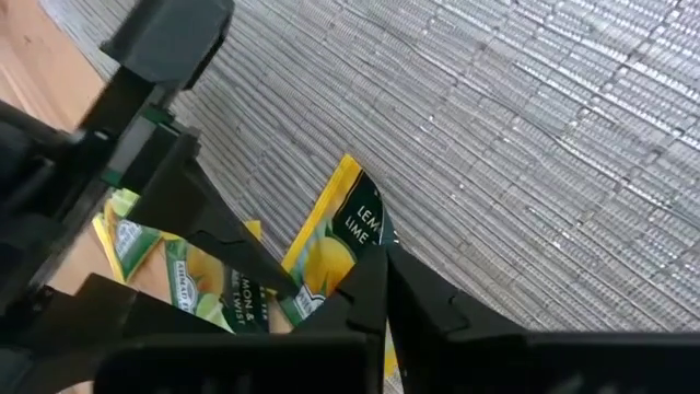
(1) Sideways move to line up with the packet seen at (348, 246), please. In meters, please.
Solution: 0.014m left
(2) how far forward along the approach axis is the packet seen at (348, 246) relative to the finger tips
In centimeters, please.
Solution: approx. 2.8cm
